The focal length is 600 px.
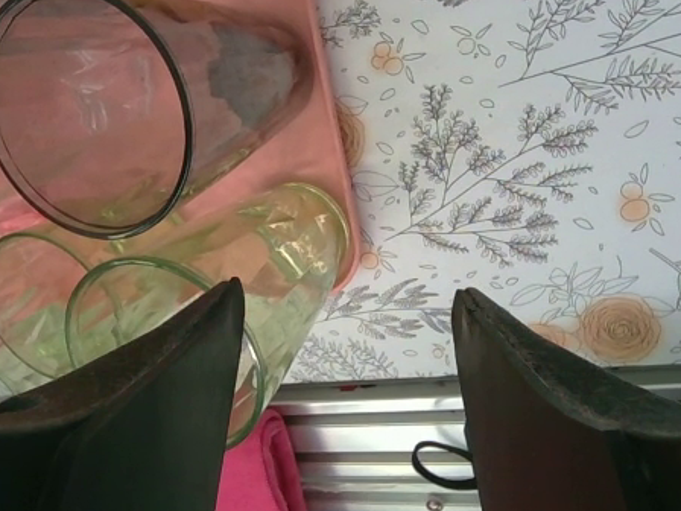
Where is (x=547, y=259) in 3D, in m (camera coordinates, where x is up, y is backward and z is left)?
(-0.002, -0.306, -0.107)

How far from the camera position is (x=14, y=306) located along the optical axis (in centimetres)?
30.8

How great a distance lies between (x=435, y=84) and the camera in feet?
0.951

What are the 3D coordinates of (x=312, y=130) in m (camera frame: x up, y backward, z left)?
(0.067, -0.314, 0.015)

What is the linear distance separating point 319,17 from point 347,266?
0.132 m

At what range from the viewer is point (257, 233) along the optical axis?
0.813 feet

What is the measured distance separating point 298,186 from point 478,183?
0.309ft

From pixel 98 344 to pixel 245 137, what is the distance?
98mm

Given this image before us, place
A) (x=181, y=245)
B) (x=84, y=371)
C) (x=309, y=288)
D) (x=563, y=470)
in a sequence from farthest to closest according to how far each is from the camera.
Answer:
(x=309, y=288)
(x=181, y=245)
(x=84, y=371)
(x=563, y=470)

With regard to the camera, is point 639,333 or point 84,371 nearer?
point 84,371

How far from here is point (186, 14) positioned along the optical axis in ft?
0.650

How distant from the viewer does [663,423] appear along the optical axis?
0.065m

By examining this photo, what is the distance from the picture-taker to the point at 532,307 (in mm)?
319

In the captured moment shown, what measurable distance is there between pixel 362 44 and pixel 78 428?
0.264 meters

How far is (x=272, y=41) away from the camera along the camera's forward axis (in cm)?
25.3

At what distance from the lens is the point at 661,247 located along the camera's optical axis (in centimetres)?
28.5

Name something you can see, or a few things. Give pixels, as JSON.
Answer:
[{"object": "dark glass", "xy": [95, 110]}]

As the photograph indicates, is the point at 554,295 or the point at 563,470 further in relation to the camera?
the point at 554,295
